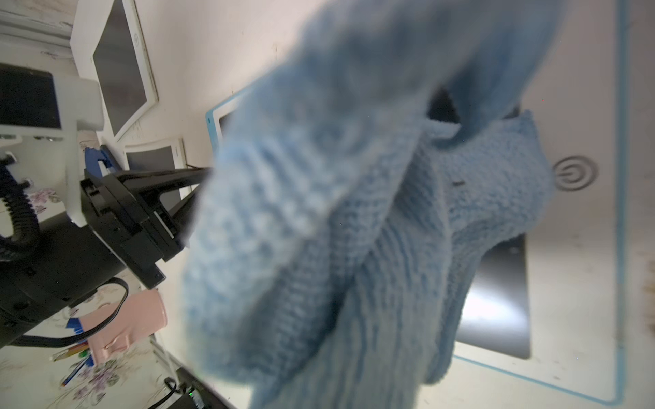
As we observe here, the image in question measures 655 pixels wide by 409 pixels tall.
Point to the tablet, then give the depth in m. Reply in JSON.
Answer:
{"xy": [496, 307], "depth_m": 0.121}

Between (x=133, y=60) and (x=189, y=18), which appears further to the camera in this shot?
(x=133, y=60)

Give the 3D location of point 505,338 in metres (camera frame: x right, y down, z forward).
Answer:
(0.093, 0.067, 0.122)

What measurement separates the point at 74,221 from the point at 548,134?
27.4 centimetres

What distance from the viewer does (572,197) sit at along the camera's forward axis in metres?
0.10

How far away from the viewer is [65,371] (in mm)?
495

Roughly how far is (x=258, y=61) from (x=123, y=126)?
0.38 metres

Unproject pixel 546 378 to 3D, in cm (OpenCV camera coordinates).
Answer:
(10.9, 8.2, 11.5)

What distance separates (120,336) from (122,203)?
43.2 centimetres

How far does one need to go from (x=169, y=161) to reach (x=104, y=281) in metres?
0.18

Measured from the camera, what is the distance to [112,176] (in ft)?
0.55

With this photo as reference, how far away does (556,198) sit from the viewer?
0.327 ft

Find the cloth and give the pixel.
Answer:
(354,212)

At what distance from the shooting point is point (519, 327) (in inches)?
4.61

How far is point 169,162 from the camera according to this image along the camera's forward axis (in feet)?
1.04

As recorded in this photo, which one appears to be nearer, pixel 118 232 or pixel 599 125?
pixel 599 125

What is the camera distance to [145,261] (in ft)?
0.57

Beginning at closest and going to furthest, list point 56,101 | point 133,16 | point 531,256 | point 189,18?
point 531,256
point 56,101
point 189,18
point 133,16

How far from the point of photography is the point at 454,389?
14.4 cm
